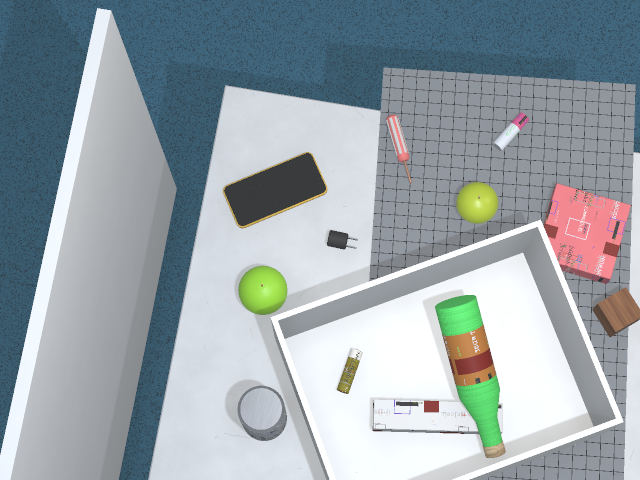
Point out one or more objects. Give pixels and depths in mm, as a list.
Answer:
- screwdriver (398, 140): 2367 mm
- cube (617, 312): 2275 mm

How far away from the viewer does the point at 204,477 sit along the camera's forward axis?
2.28m

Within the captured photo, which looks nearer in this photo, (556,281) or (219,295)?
(556,281)

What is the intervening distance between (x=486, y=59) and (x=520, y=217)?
923 millimetres

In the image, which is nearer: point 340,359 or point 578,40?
point 340,359

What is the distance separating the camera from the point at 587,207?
232.3 cm

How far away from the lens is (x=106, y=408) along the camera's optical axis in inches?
107.88

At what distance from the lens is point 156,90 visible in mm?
3205

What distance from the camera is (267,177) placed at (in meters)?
2.37

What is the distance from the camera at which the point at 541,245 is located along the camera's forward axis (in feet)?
7.21

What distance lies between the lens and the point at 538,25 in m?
3.23

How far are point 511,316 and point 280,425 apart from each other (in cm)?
39.0

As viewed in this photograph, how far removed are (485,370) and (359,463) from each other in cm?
23.7

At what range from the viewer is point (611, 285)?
7.658 feet

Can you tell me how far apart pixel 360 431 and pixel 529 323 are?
29.7cm

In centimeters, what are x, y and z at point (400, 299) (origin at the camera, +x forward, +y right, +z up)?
(232.8, 12.0, -8.8)

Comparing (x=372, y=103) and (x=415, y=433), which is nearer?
(x=415, y=433)

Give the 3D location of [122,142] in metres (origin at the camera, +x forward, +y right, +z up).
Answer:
(2.463, -0.310, 0.153)
